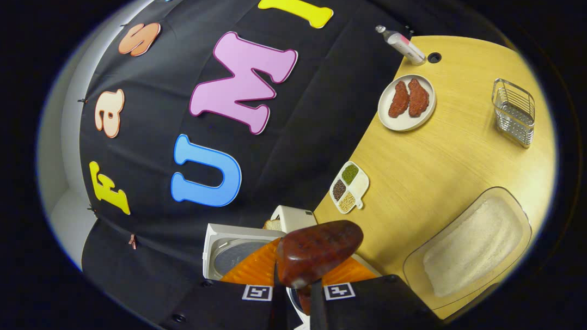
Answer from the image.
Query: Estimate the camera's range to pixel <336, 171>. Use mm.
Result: 741
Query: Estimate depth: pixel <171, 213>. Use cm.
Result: 69.5
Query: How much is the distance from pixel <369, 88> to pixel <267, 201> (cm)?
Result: 69.9
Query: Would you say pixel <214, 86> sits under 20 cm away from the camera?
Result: no
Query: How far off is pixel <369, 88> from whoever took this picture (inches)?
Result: 23.6
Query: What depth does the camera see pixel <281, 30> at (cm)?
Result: 45.5
